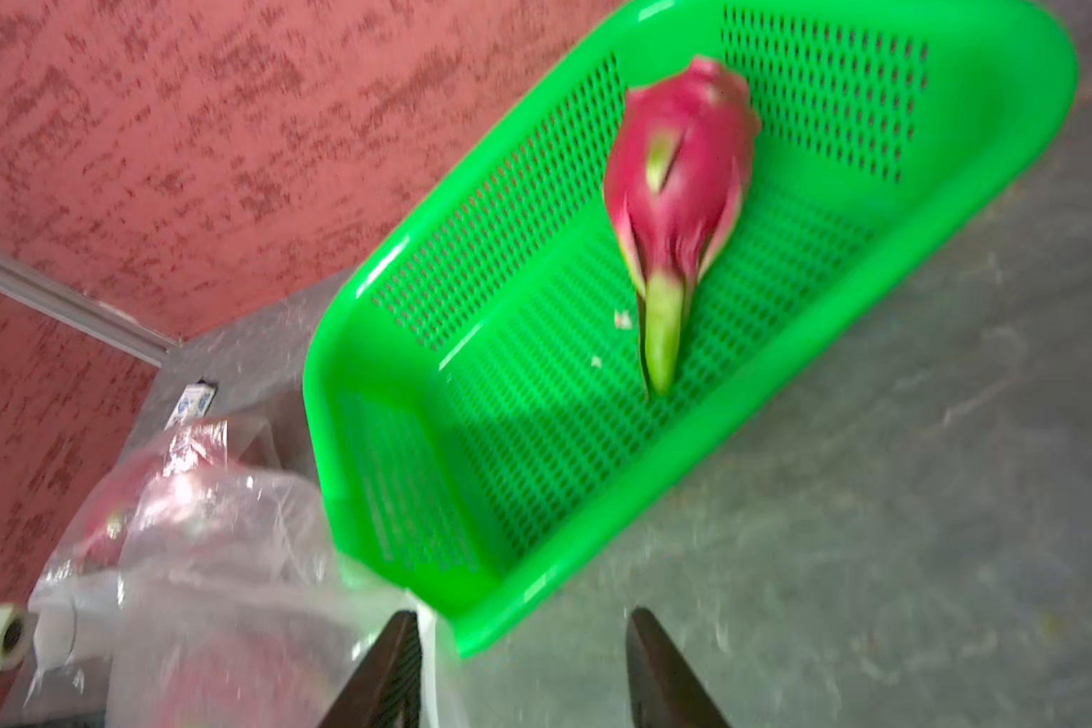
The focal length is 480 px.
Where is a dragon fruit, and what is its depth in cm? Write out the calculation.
Pixel: (681, 157)
Endpoints: (605, 203), (728, 239)
Size in pixels = sqrt((728 - 605)^2 + (239 - 203)^2) = 128 px
True size ≈ 7.4 cm
Depth = focal length * true size / size in pixels = 480 * 7.4 / 128 = 27.8 cm
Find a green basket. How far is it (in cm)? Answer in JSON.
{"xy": [493, 440], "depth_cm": 34.4}
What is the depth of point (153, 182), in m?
0.516
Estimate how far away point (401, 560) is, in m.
0.251
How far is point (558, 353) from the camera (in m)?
0.350
